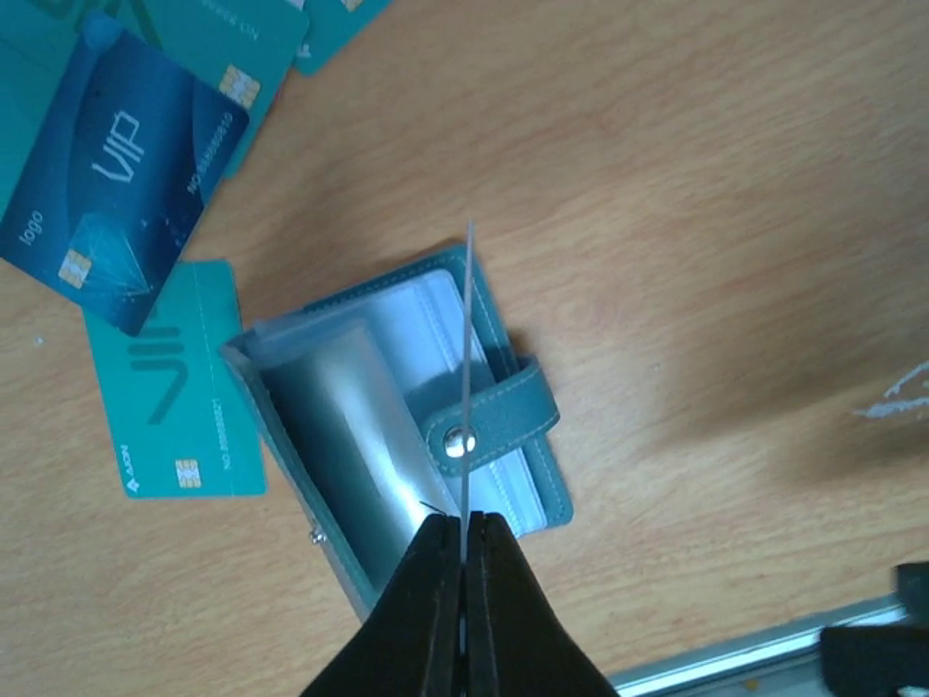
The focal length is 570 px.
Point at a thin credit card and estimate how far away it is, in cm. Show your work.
Location: (182, 427)
Edges: (159, 299), (190, 497)
Apparent size = sqrt((190 - 159)^2 + (497 - 299)^2) = 200 px
Real size ≈ 7.3 cm
Depth = focal length * real size / apparent size = 570 * 7.3 / 200 = 20.8 cm
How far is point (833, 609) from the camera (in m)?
0.211
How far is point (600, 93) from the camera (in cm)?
16.6
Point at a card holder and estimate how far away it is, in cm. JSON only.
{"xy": [350, 378], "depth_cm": 15.7}
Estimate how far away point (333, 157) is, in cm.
17.4
